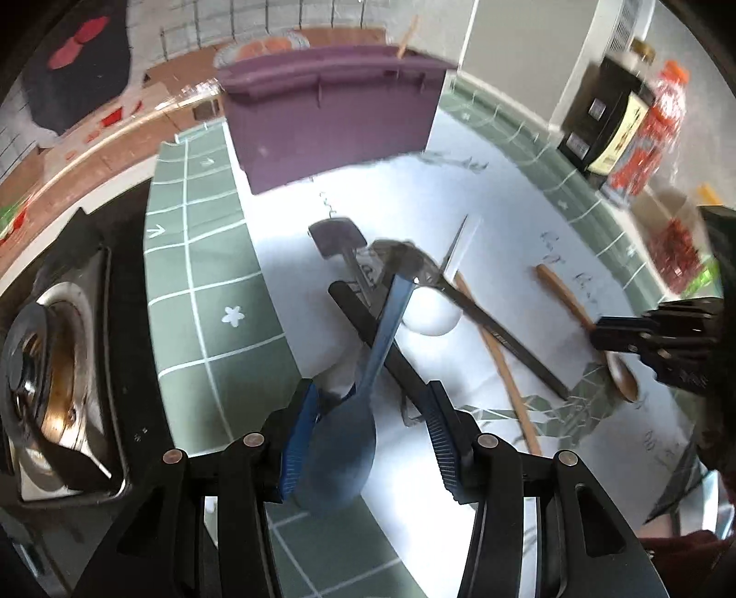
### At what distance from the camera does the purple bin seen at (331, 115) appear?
18 cm

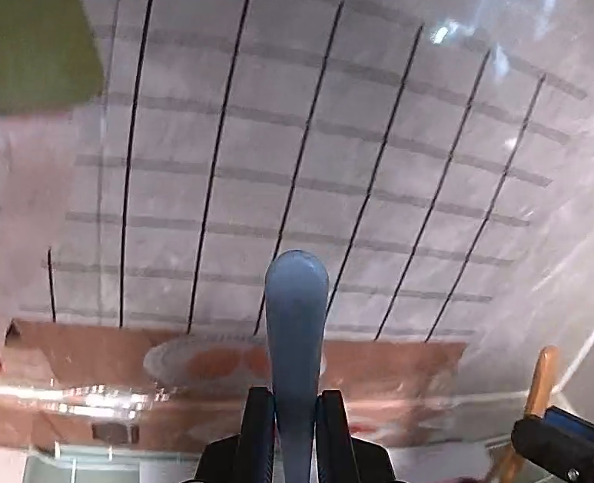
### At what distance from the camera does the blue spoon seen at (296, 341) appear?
9 cm

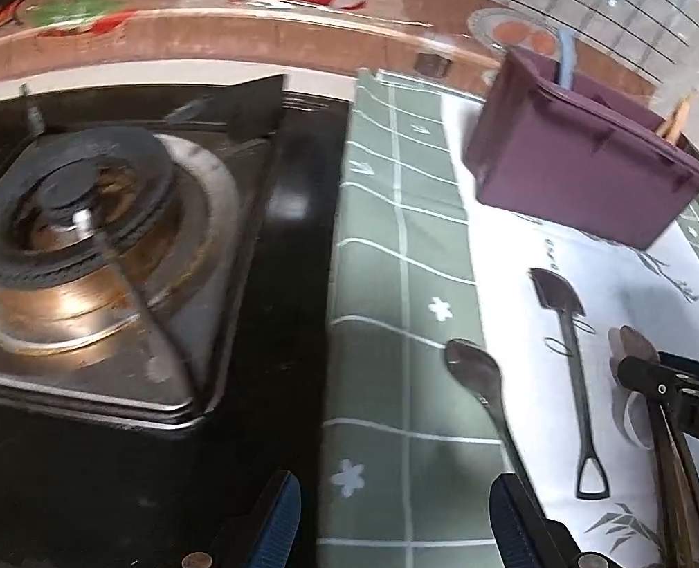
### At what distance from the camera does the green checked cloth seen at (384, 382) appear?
18 cm

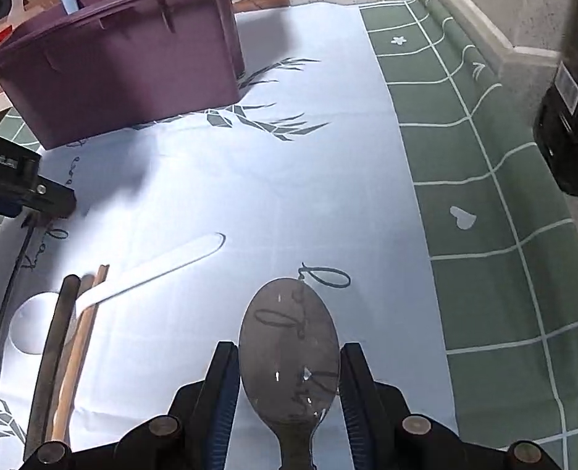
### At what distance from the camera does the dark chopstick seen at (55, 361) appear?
16 cm

